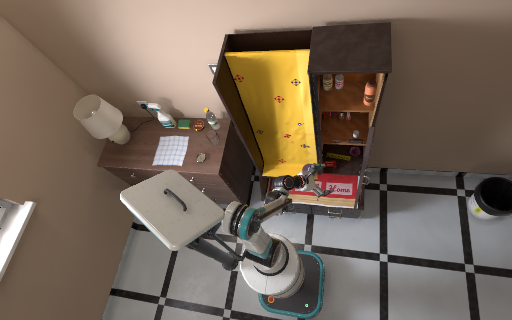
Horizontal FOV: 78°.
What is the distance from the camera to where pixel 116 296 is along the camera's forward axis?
277.4 centimetres

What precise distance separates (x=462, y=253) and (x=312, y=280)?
114.2 centimetres

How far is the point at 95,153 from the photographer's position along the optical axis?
247.5cm

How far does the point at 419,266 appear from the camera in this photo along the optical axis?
7.788ft

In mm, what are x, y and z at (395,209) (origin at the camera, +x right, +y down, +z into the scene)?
(1146, 406, 2590)

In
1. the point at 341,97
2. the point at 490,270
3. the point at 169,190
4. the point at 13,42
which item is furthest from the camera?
the point at 490,270

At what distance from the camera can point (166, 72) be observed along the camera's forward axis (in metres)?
1.97

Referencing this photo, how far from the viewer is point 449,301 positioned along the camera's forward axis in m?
2.24

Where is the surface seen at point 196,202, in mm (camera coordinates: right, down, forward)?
(-180, 129, 957)

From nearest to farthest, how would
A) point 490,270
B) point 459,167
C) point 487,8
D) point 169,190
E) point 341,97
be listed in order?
point 169,190 → point 487,8 → point 341,97 → point 490,270 → point 459,167

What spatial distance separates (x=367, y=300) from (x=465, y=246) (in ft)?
2.76

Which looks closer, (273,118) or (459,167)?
(273,118)

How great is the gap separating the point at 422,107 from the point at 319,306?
1493 mm

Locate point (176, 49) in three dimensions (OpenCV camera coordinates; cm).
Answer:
(-44.5, -61.9, 176.7)

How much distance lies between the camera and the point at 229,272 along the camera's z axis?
2.65m

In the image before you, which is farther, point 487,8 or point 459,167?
point 459,167

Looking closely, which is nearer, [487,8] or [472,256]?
[487,8]

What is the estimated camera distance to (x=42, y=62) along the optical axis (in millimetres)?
2003

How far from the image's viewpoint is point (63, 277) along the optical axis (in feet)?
7.36

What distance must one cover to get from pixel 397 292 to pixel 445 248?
50.1cm

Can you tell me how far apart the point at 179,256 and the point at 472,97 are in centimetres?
247.2

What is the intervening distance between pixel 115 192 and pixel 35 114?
0.95 metres

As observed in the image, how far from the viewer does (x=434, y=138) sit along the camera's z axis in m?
2.16
